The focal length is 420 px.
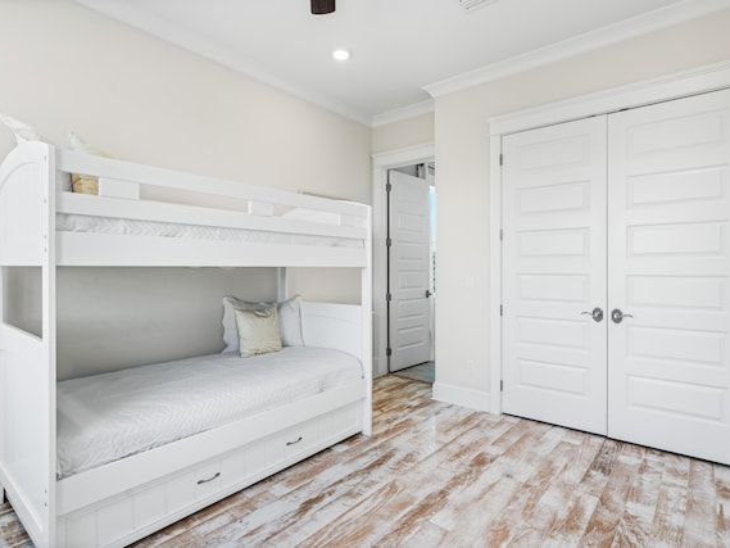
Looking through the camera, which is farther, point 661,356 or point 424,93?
point 424,93

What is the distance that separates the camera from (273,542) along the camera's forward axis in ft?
5.78

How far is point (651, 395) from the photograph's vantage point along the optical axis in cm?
263

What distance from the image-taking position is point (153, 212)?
5.81 ft

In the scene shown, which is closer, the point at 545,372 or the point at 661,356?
the point at 661,356

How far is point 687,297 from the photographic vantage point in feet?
8.16

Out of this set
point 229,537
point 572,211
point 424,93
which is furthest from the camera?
point 424,93

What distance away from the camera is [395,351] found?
15.3ft

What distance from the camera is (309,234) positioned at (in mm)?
2450

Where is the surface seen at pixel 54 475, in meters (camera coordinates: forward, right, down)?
(1.53, -1.10, 0.72)

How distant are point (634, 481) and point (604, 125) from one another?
7.22ft

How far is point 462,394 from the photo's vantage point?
3498mm

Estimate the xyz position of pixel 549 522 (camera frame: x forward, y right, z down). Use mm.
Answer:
(1877, 838, 1127)

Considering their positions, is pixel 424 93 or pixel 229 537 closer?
pixel 229 537

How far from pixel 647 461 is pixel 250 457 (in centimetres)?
231

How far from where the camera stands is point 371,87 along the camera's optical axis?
12.1ft

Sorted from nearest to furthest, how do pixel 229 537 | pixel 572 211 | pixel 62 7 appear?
pixel 229 537, pixel 62 7, pixel 572 211

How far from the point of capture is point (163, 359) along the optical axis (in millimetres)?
2808

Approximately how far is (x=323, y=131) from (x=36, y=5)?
2168 mm

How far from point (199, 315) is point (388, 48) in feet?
7.66

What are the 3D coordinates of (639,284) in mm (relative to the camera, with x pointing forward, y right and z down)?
(2657, 1773, 66)

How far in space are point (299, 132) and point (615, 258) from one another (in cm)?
271

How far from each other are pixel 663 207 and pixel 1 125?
12.2 feet
